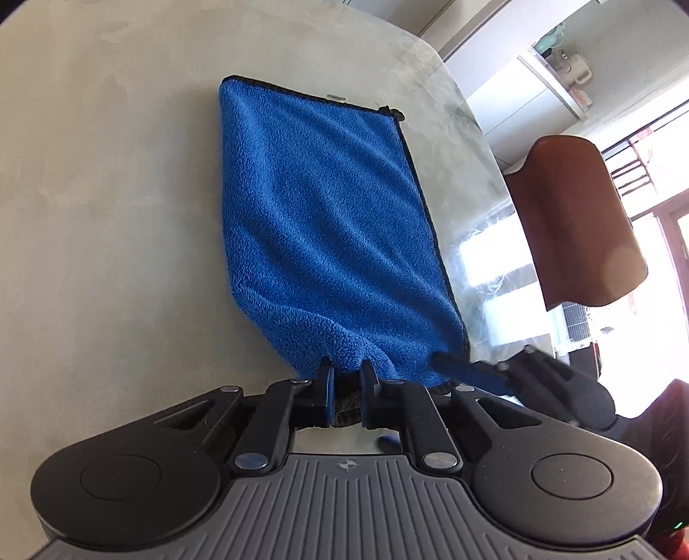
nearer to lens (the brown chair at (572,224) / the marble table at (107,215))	the marble table
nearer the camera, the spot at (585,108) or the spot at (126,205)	the spot at (126,205)
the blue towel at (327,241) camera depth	8.6 inches
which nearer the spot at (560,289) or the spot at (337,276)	the spot at (337,276)
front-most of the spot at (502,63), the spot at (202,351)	the spot at (202,351)
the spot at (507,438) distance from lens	2.4 inches
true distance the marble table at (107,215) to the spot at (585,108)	91.8 inches
